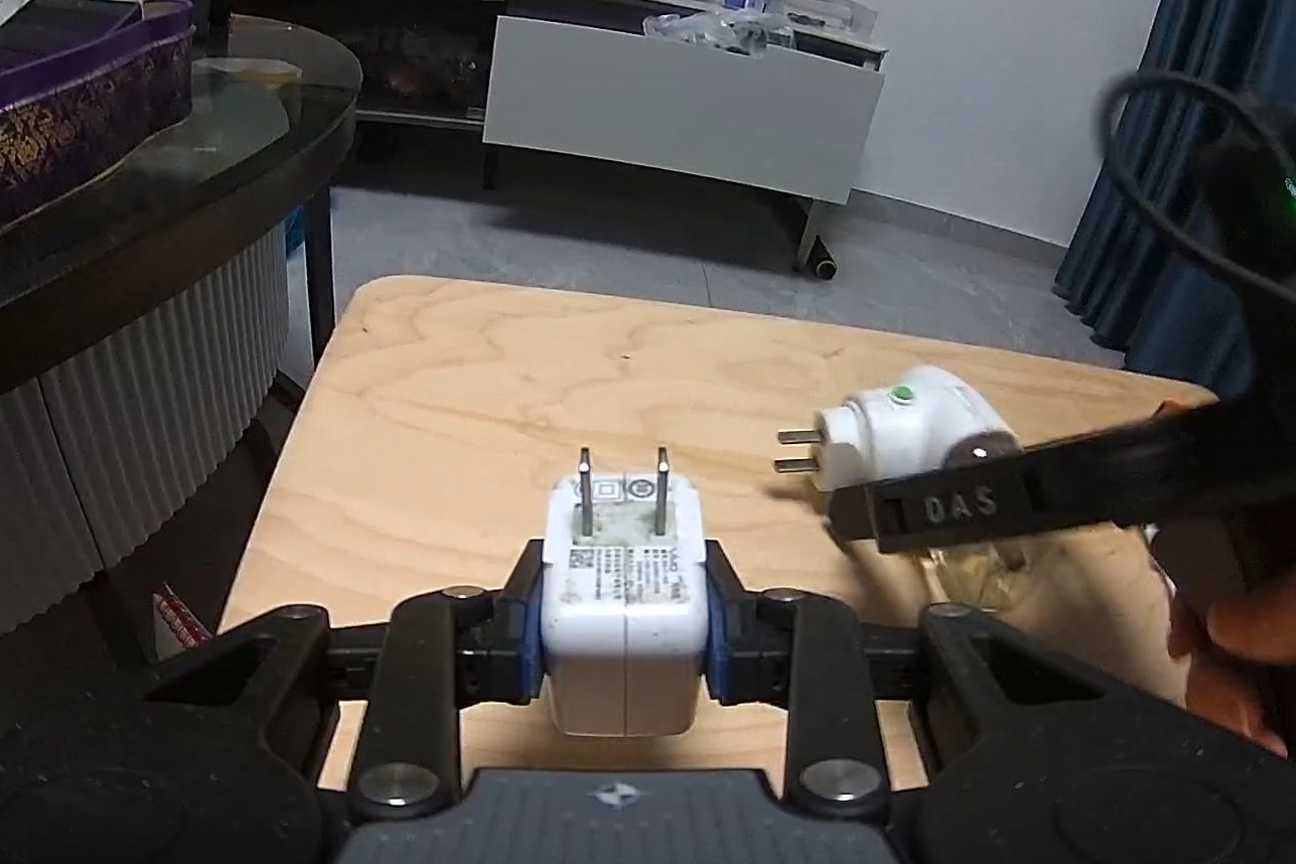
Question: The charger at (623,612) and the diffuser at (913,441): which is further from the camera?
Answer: the diffuser

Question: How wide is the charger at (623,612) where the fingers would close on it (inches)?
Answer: 1.1 inches

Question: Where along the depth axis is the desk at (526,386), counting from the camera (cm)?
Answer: 29.8 centimeters

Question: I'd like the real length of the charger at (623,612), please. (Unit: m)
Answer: 0.051 meters

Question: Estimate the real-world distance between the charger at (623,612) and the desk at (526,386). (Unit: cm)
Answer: 18.7 centimeters

